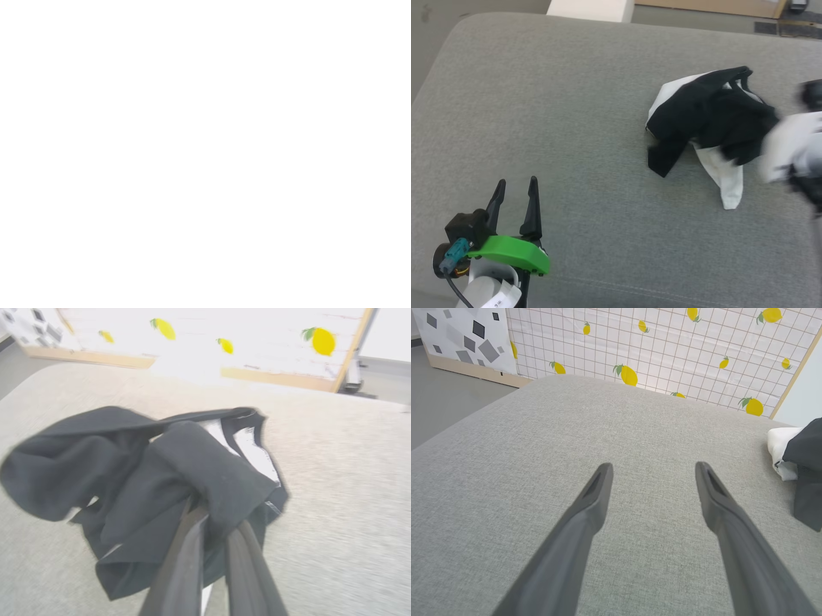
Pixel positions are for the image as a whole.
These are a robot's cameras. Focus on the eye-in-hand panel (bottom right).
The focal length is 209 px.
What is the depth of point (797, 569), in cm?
18.6
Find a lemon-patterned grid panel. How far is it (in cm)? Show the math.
Position in the image: (650, 351)
Endpoints: (516, 363), (805, 363)
Span in the image = 805 - 516 = 289 px
Actual span ~ 125.3 cm
Distance = focal length * actual span / span in the image = 209 * 125.3 / 289 = 90.6 cm
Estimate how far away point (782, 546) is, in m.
0.20
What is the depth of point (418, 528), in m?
0.16
